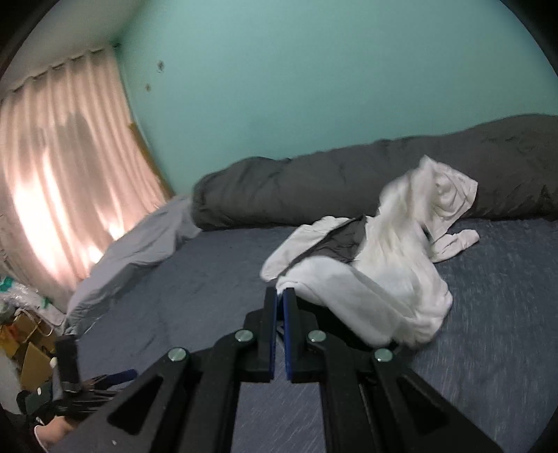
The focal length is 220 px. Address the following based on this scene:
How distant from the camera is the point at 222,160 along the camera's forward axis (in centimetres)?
121.2

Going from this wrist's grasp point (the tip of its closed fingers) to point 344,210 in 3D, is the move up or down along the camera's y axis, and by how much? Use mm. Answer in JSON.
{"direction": "up", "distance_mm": 114}

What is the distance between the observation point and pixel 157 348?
0.43 meters

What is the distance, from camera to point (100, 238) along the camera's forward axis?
121.5cm

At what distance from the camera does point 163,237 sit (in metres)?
1.04

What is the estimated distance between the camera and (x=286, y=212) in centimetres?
69.3

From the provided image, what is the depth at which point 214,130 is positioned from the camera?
1.11 m

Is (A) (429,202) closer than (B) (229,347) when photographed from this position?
No

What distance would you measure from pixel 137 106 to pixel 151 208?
98.4cm

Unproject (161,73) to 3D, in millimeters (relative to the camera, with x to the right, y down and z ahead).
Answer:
(-835, -1176, 1010)

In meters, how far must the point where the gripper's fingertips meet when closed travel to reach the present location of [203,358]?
0.07

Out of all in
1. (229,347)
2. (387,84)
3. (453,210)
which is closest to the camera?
(229,347)

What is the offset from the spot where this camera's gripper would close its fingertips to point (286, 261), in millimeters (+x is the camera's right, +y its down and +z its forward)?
(19, 26, 424)

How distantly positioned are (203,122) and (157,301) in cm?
104.0

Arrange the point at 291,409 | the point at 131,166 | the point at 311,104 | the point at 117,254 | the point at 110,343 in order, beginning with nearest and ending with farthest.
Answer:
the point at 291,409
the point at 110,343
the point at 311,104
the point at 117,254
the point at 131,166

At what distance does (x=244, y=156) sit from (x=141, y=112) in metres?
1.23

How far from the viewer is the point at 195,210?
3.187 ft

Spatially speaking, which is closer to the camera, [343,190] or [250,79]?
[343,190]

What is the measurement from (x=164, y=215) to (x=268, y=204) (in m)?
0.87

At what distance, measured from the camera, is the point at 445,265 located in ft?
1.13

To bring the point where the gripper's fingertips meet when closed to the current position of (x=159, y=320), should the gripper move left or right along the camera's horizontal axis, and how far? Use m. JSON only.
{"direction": "left", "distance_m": 0.361}

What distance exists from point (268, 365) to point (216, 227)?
957 millimetres

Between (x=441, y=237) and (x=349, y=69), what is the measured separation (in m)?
0.69

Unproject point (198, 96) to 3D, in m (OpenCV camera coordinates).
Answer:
(-0.478, -0.850, 1.007)

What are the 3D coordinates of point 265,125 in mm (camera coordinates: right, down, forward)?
(-65, -547, 942)

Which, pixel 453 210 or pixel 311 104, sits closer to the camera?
pixel 453 210

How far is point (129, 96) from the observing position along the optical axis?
128.2cm
